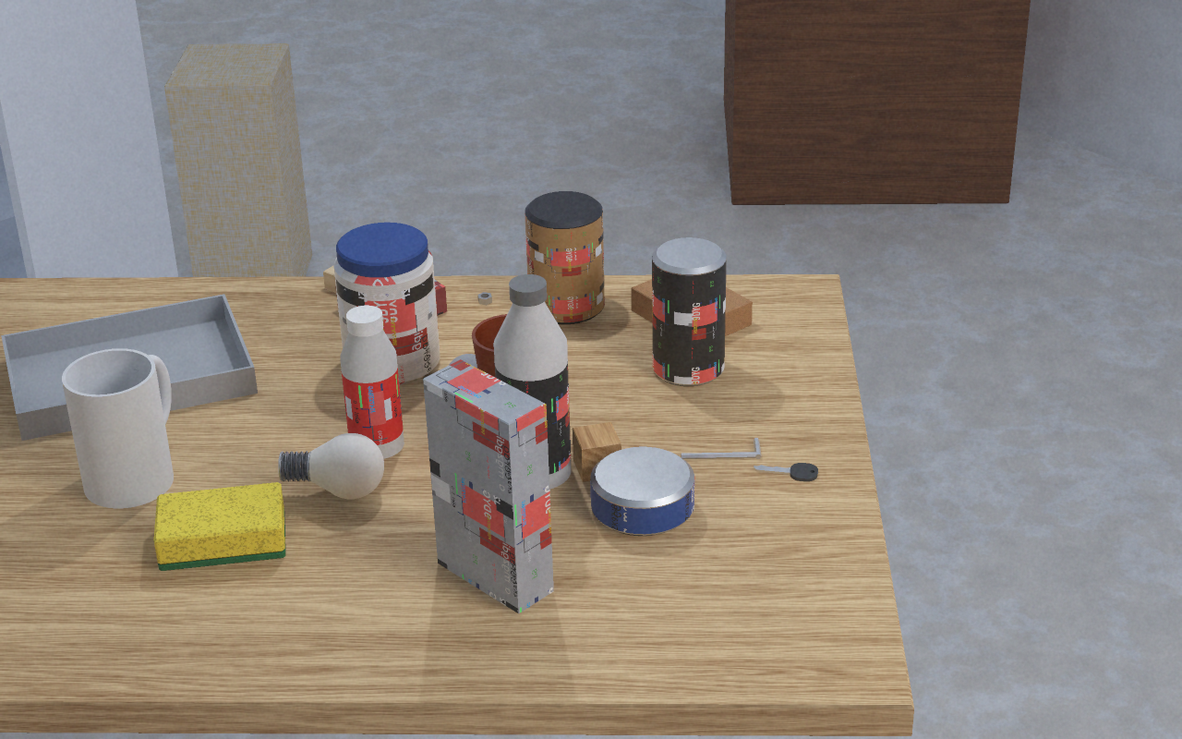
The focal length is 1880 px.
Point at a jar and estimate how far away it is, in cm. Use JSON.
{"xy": [392, 286], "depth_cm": 165.6}
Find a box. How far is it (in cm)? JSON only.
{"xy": [490, 484], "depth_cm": 138.7}
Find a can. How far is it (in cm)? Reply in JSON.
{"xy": [567, 253], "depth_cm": 175.8}
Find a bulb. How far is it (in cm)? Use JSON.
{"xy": [337, 466], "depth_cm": 153.1}
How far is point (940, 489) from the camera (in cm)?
317.4
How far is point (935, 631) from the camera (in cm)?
285.8
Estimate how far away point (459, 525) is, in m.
1.440
